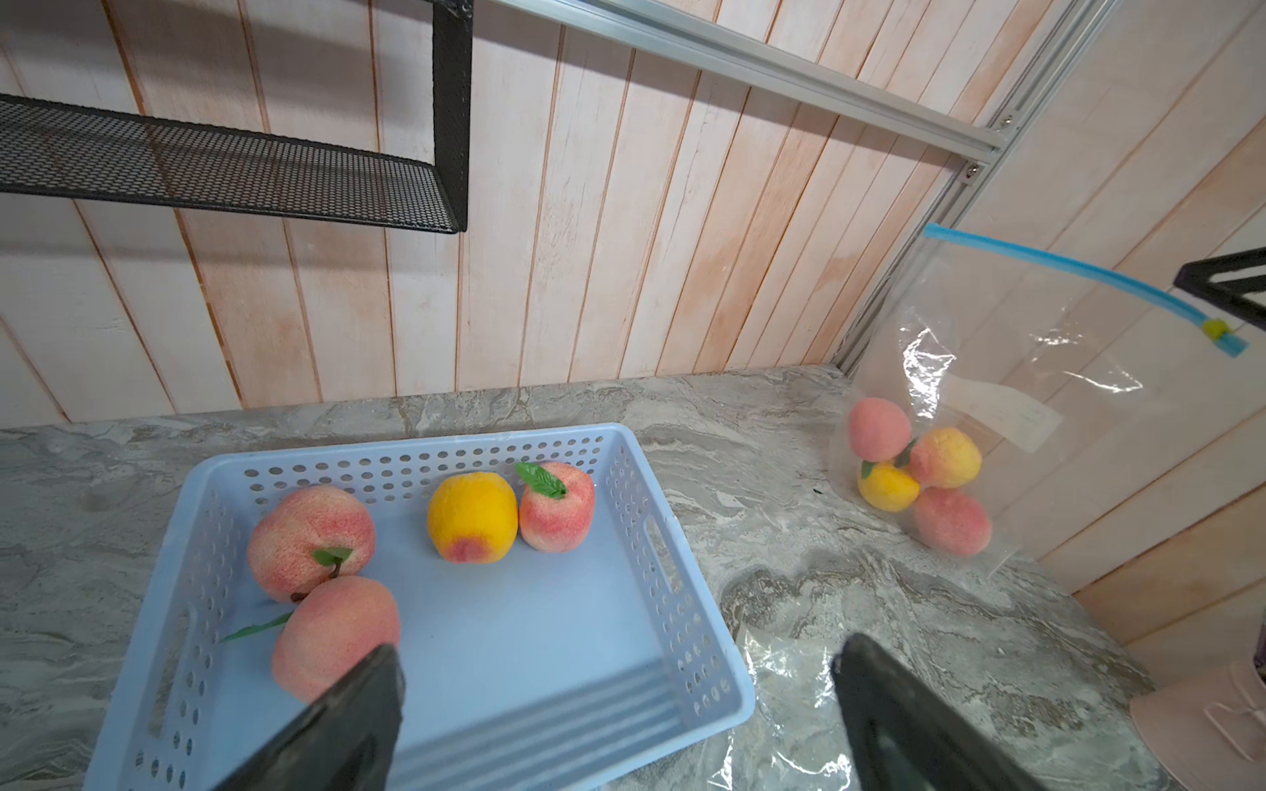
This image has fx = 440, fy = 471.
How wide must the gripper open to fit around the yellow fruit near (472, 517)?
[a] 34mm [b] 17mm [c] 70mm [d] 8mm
[c] 70mm
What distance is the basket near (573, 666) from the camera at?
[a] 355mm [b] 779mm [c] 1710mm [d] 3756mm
[a] 355mm
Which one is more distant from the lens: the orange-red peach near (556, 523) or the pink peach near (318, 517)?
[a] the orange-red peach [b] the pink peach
[a] the orange-red peach
